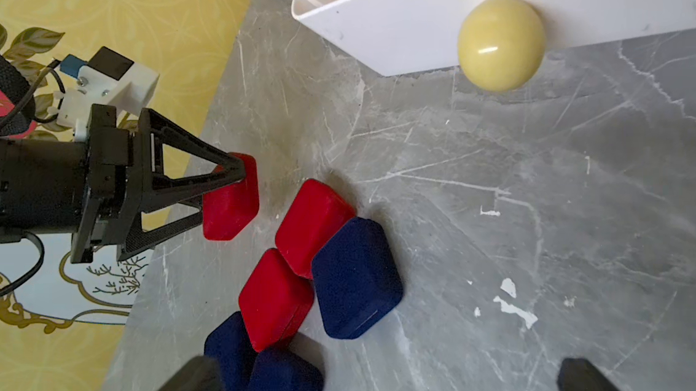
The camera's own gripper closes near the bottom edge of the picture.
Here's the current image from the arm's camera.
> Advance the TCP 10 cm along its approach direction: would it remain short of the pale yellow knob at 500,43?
no
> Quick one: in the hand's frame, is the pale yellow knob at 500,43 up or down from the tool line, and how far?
Move the gripper 5.6 cm up.
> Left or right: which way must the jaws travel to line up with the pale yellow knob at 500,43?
Right, I think.
